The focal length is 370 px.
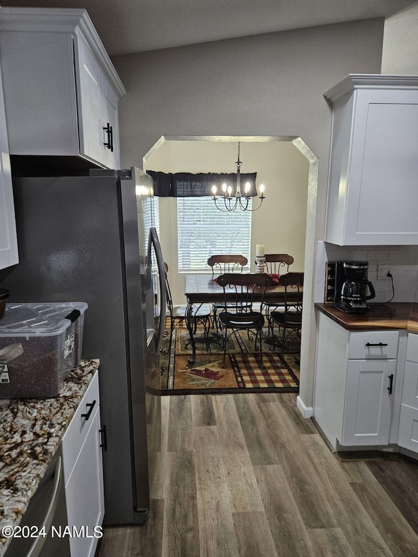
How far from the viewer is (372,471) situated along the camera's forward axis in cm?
229

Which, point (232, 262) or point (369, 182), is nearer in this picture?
point (369, 182)

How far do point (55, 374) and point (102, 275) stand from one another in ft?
1.63

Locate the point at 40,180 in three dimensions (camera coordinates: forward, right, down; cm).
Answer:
(156, -72, -42)

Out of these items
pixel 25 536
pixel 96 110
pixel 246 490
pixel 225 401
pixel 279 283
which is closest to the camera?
pixel 25 536

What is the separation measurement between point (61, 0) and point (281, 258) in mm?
3736

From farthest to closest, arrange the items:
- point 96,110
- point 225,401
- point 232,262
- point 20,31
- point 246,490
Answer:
point 232,262, point 225,401, point 246,490, point 96,110, point 20,31

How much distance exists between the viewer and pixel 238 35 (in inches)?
90.5

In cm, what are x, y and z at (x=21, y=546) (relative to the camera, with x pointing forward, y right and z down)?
(88, -45, 65)

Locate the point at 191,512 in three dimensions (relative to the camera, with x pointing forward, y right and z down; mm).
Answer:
(1958, -93, 1256)

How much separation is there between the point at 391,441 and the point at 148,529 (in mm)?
1579

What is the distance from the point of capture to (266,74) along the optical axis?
94.8 inches

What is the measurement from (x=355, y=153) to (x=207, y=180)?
3140mm

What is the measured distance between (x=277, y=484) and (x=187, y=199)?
13.2 ft

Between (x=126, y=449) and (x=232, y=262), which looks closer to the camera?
(x=126, y=449)

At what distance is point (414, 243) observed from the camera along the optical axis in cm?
236

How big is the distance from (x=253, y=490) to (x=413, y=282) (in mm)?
1848

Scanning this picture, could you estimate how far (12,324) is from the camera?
1337 mm

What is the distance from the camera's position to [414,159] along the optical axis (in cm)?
227

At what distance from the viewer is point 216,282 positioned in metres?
4.20

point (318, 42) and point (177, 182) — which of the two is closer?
point (318, 42)

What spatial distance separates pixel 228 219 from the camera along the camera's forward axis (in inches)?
213

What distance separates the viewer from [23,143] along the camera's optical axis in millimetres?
1462
